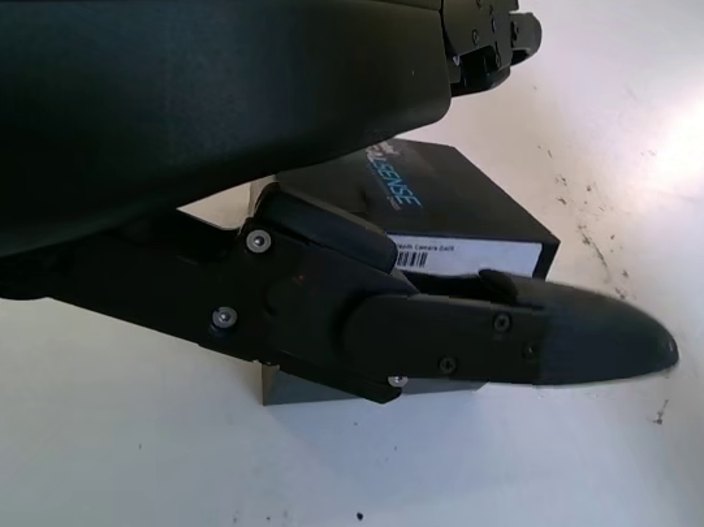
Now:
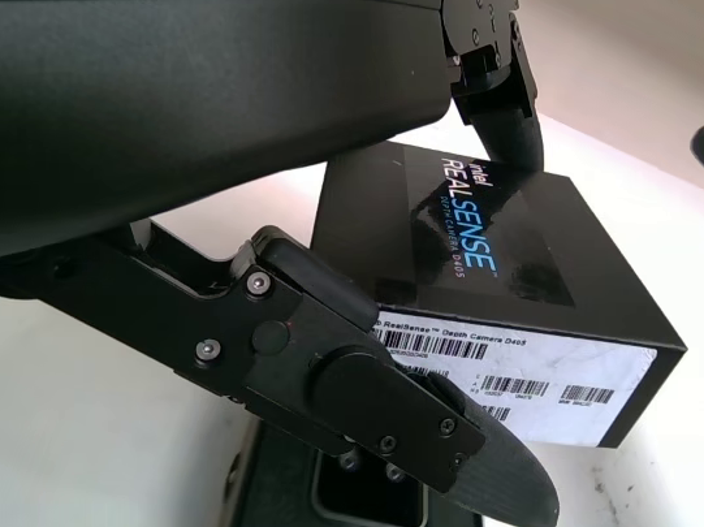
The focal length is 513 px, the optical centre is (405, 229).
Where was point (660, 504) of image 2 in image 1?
[651, 244]
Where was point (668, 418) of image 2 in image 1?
[650, 170]
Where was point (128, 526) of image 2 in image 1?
[182, 357]
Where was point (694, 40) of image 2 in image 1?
out of view
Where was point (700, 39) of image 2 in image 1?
out of view
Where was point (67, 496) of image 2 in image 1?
[113, 345]
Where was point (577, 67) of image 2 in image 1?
out of view
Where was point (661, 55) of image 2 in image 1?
out of view
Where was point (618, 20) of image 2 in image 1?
out of view
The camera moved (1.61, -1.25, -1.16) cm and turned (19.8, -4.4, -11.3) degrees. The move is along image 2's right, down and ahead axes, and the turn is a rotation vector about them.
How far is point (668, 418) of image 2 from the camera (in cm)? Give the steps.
Match in image 1: (650, 170)
Lens distortion: small
Without the rotation = (650, 170) rotated by (-19.8, 4.4, 11.3) degrees = (700, 408)
Parallax in x = 700 - 668 = 32 px
Pixels from centre = 700 - 405 = 295 px
Depth = (focal length × move right - pixels from centre × move ahead) / parallax = (513 × 1.61 - 295 × (-1.16)) / 32 = (825.93 - (-342.2)) / 32 = 1168.13 / 32 = 36.5 cm
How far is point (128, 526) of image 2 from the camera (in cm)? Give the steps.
Match in image 1: (182, 357)
Lens distortion: small
Without the rotation = (182, 357) rotated by (-19.8, 4.4, 11.3) degrees = (158, 511)
Parallax in x = 158 - 128 = 30 px
Pixels from centre = 158 - 405 = -247 px
Depth = (focal length × move right - pixels from centre × move ahead) / parallax = (513 × 1.61 - (-247) × (-1.16)) / 30 = (825.93 - 286.52) / 30 = 539.41 / 30 = 18.0 cm
